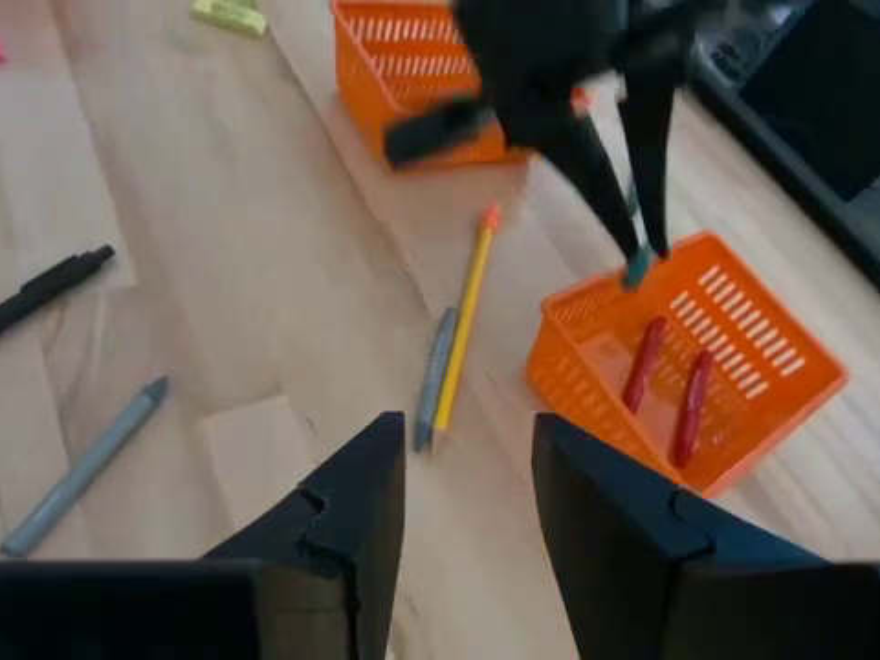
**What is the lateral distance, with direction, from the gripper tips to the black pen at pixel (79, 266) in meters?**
left 0.172m

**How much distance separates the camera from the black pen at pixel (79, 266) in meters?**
0.279m

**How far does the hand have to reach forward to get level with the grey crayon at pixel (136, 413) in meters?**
0.127m

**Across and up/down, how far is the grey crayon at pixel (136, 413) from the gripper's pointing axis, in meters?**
left 0.131m and down 0.064m

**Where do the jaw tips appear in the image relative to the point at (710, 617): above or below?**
above

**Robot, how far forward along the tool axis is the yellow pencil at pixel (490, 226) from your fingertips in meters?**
0.281m

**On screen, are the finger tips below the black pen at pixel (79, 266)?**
yes

